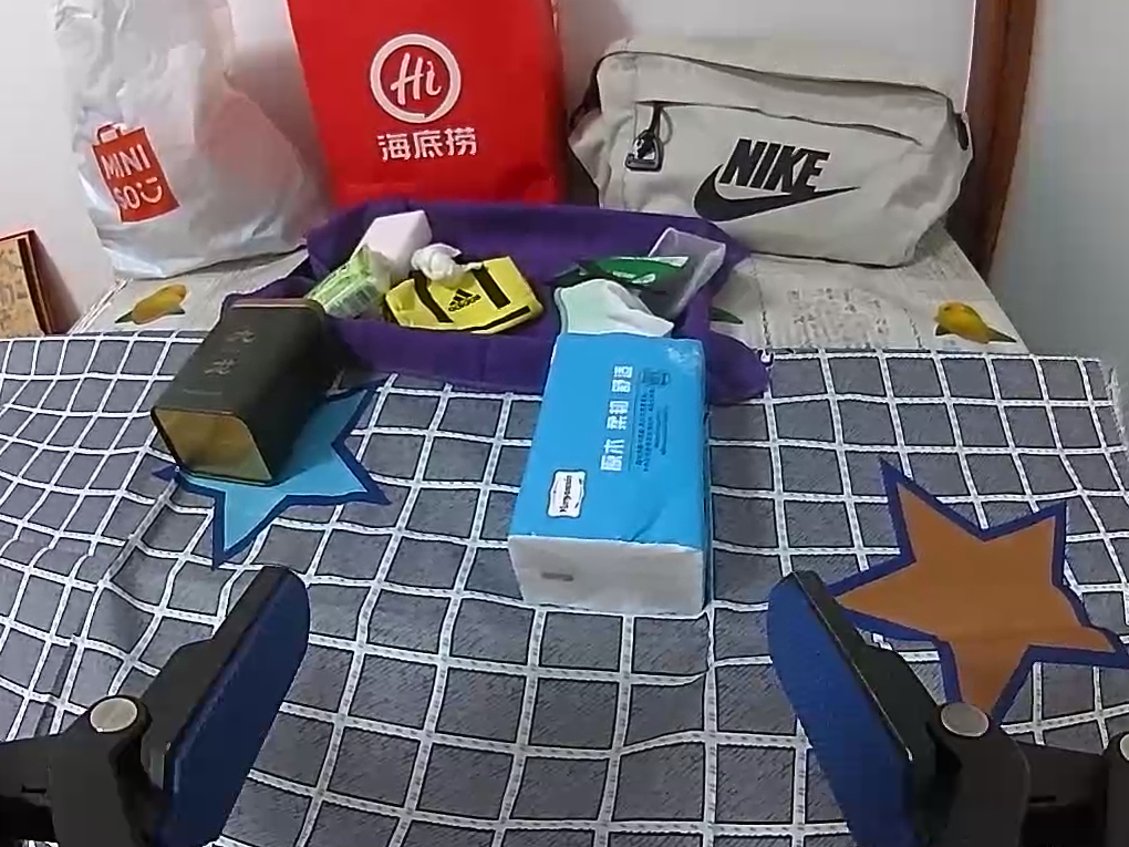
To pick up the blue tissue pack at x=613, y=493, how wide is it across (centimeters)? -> 8.7 centimeters
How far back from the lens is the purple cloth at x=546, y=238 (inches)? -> 23.5 inches
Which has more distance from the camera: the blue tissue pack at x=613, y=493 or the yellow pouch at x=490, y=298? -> the yellow pouch
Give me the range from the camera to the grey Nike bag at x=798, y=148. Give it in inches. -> 20.7 inches
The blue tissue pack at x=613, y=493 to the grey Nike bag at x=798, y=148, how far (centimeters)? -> 38.4 centimeters
